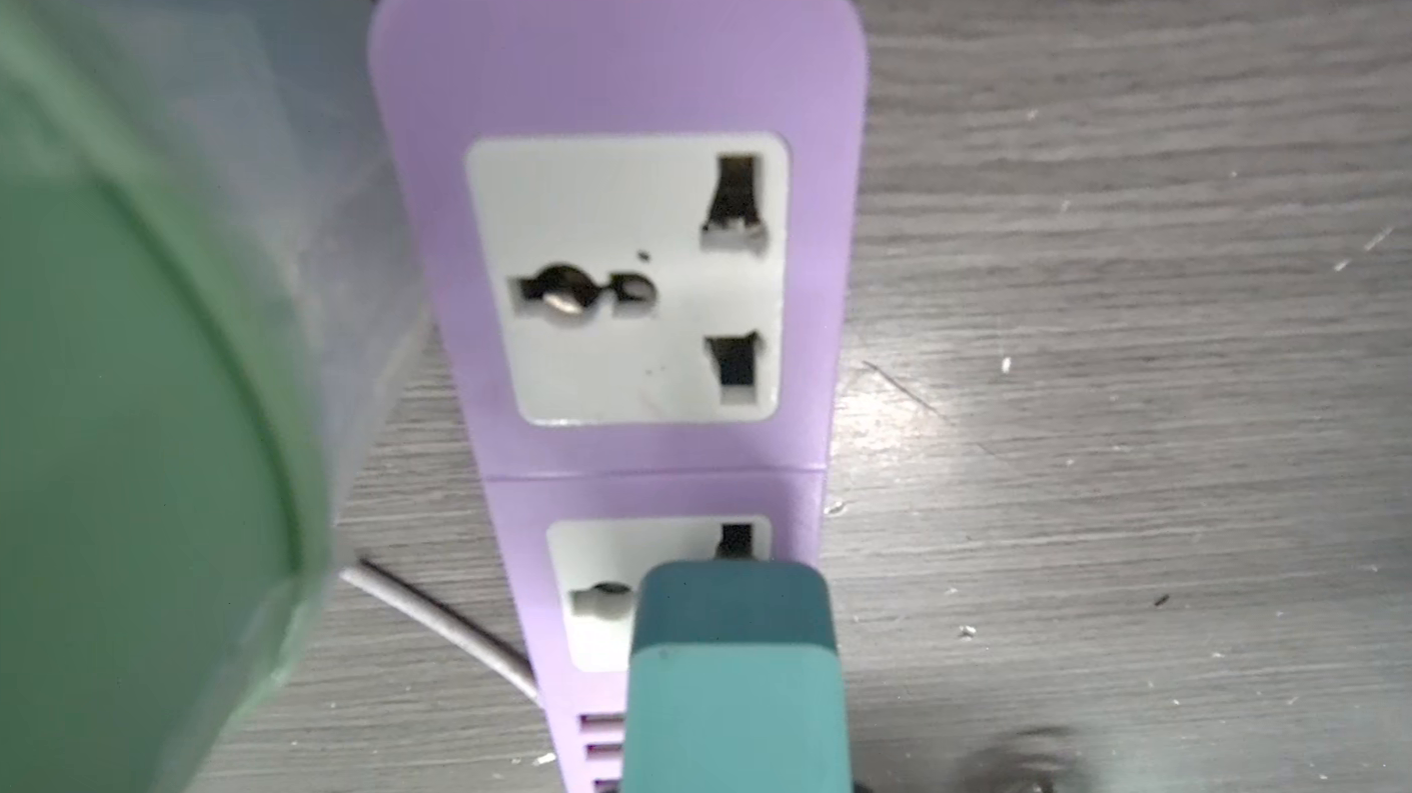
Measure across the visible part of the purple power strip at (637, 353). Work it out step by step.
True size ≈ 4.6 cm
Endpoints: (461, 401), (844, 298)
Size in the image = √((844 - 461)² + (401 - 298)²) = 397 px
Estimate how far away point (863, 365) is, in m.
0.114
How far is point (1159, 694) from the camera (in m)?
0.172
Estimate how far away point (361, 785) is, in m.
0.184
